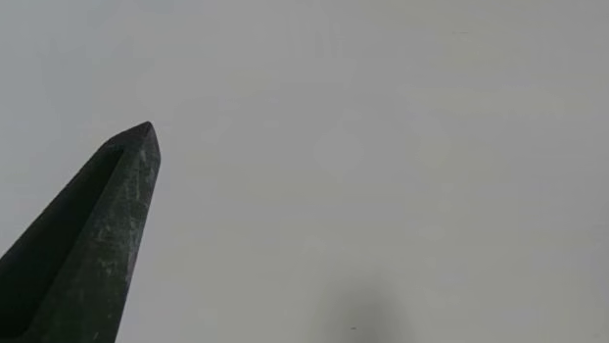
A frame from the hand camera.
pixel (455, 262) depth (from camera): 213 mm
range to pixel (163, 276): 208 mm
distance camera to pixel (67, 254): 89 mm
farther object (pixel (301, 24) | pixel (510, 203)): pixel (301, 24)
measured depth of pixel (351, 145): 252 mm
